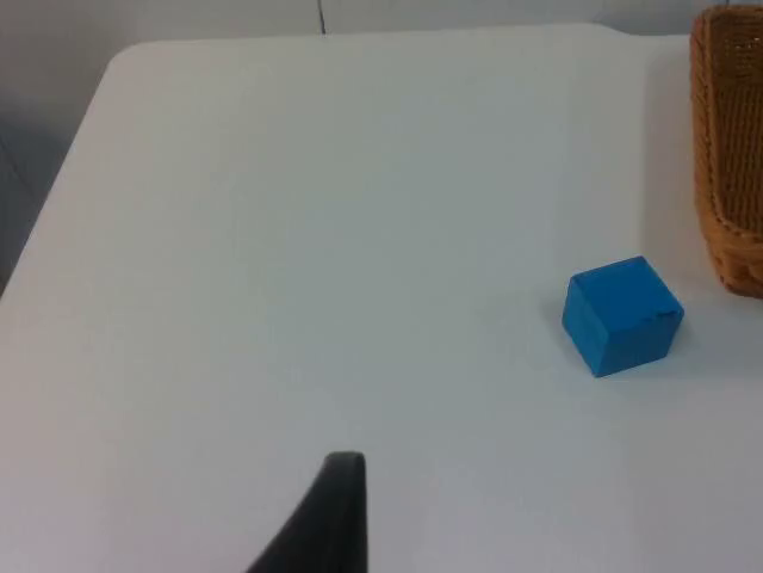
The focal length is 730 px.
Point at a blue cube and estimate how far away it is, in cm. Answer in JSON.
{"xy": [620, 314], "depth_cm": 43.5}
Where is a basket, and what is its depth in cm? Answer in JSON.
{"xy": [730, 156], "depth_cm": 57.4}
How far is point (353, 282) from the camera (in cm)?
52.6
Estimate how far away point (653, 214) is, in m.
0.56
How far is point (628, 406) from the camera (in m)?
0.45
